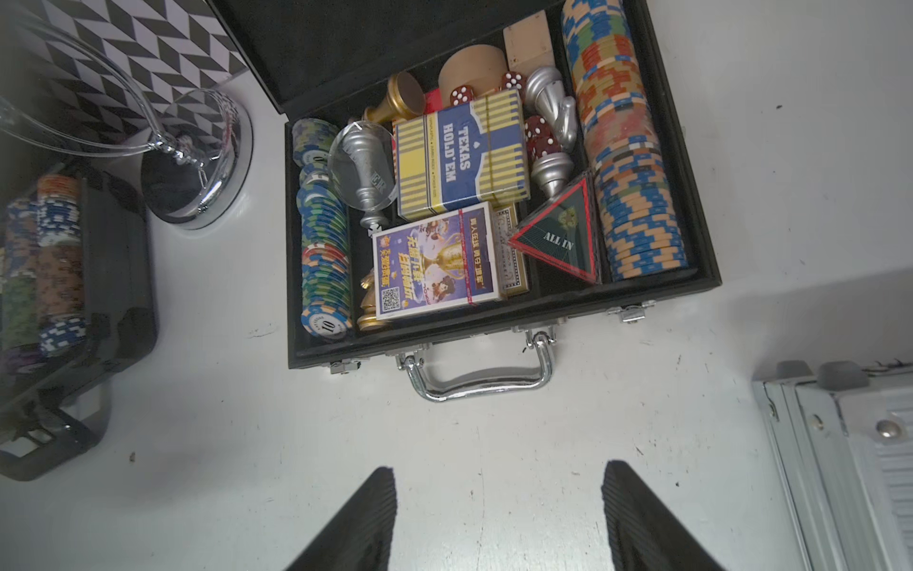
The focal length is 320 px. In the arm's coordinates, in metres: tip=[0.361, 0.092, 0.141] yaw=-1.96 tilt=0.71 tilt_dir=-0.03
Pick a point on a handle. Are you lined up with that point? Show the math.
Handle: pixel (479, 386)
Going straight down, the gripper lands at: (527, 415)
Gap right in the image ~ -0.031 m
Gap up in the image ~ 0.017 m
Image right, in the arm's axes = (cos(yaw), sin(yaw)) = (cos(-1.96), sin(-1.96)) = (-0.379, -0.925)
Image up, in the arm's axes = (-sin(yaw), cos(yaw)) = (0.925, -0.379)
Move = gap right * image right + gap up * image up = -0.031 * (-0.379, -0.925) + 0.017 * (0.925, -0.379) = (0.027, 0.022) m
Target = tip + move = (0.361, 0.092) + (0.027, 0.022) = (0.388, 0.114) m
Distance to move = sqrt(0.027**2 + 0.022**2) = 0.035 m
Lined up (within 0.02 m)? 0.035 >= 0.02, so no
